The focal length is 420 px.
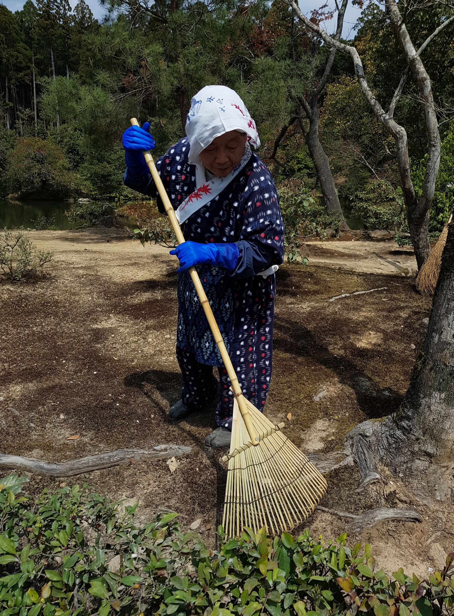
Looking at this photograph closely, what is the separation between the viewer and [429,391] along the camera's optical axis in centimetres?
184

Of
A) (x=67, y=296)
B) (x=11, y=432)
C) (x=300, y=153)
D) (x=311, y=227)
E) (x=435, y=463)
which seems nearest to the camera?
(x=435, y=463)

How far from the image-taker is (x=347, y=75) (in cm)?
2092

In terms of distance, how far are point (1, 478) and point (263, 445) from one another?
4.13 ft

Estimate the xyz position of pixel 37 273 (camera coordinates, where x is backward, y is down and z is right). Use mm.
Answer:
(-5062, -407, -2263)

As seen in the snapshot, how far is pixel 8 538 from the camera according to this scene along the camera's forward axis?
1.19 metres

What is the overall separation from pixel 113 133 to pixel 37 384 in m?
6.10

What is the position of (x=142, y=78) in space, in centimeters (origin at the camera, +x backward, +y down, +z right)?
(-758, -409, -151)

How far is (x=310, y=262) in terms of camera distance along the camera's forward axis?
6535mm

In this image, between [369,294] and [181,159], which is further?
[369,294]

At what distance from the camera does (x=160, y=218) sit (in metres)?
5.36

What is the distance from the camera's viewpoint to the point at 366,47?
15.5m

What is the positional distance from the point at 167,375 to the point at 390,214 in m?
6.85

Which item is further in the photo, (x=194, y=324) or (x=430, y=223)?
(x=430, y=223)

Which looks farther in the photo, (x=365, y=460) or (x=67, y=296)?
(x=67, y=296)

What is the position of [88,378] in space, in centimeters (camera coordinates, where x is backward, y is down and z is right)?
(-298, 49, -97)

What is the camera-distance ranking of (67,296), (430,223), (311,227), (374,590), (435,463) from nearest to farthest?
1. (374,590)
2. (435,463)
3. (67,296)
4. (311,227)
5. (430,223)

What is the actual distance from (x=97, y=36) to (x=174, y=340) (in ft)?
21.0

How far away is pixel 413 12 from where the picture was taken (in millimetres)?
6230

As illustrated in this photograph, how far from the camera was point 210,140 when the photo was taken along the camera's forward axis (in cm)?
170

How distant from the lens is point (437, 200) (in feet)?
22.5

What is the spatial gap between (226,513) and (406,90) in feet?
30.0

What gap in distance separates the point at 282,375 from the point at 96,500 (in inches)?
70.8
